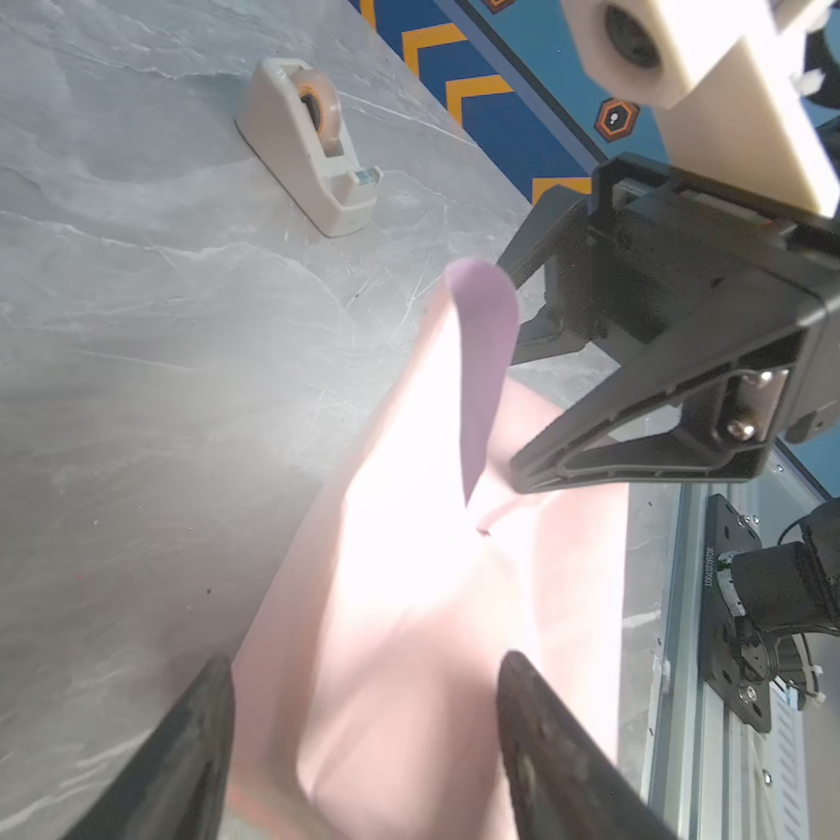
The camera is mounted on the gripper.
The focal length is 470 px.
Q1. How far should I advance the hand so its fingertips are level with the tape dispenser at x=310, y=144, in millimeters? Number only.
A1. 317

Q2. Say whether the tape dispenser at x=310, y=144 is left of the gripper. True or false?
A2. true

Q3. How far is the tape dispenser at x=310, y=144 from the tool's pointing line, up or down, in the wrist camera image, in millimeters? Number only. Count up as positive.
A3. 96

